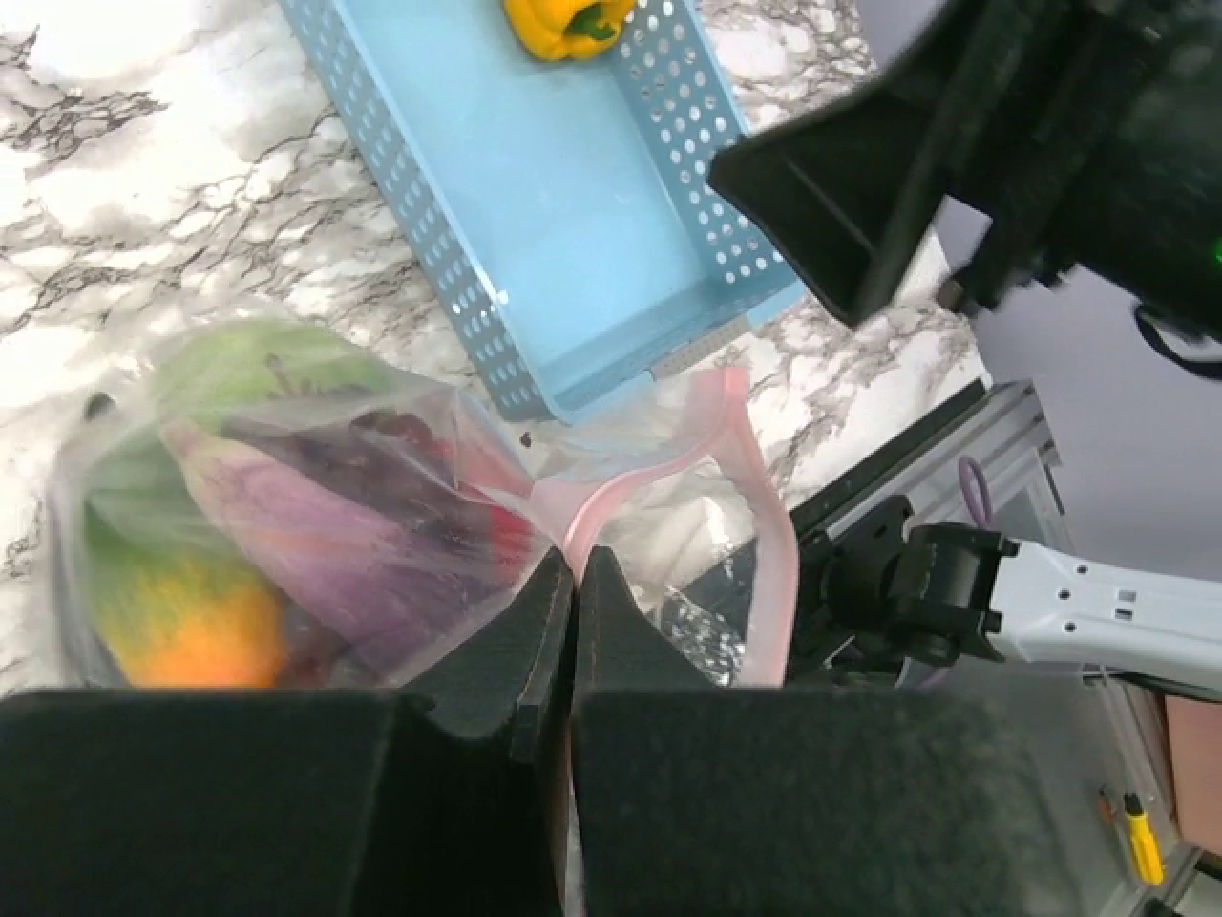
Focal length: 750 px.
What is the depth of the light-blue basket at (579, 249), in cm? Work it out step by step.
Real size ≈ 21.6 cm
Edge pixels: (402, 227), (715, 60)
Size in the image = √((715 - 402)² + (227 - 60)²) = 355 px
Distance from the camera = focal length × real size / size in the image = 750 × 21.6 / 355 = 45.6 cm
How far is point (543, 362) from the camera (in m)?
0.47
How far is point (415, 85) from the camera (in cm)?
44.2
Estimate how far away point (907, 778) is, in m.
0.03
